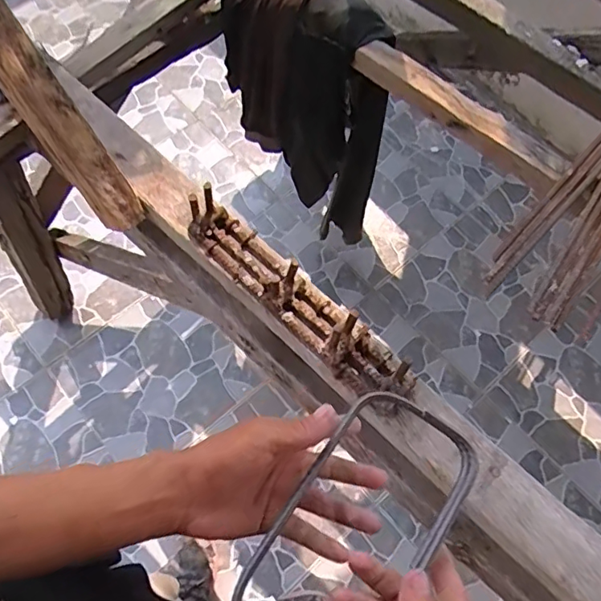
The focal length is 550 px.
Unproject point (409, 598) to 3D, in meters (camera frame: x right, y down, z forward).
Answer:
(0.067, 0.183, 0.338)

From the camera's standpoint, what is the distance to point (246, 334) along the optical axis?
73.0cm

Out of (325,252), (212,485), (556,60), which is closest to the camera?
(212,485)

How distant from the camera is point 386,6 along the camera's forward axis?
198.7cm

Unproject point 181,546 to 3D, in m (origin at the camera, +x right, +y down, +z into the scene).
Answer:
(-0.268, 0.553, 1.233)

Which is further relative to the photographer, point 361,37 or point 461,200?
point 461,200

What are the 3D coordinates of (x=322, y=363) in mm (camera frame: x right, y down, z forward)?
(25, 72, 629)

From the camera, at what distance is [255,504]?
16.60 inches

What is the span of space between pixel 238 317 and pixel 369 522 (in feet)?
1.201

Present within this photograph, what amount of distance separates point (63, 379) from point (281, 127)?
0.890 meters

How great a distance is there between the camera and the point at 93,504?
1.215 feet

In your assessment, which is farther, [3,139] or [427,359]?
[427,359]

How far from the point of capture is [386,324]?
5.014 ft

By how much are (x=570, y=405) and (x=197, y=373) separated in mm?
989

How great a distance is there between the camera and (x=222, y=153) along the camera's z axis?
172.7cm

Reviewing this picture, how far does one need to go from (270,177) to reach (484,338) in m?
0.793

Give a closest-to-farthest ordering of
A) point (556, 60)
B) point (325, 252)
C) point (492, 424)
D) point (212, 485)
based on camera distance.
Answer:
point (212, 485)
point (556, 60)
point (492, 424)
point (325, 252)

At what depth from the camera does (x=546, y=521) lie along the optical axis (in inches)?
22.22

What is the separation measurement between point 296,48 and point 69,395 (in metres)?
1.028

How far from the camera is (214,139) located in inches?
68.39

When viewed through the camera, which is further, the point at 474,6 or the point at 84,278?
the point at 84,278

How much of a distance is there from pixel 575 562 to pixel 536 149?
21.25 inches

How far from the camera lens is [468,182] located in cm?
171.9
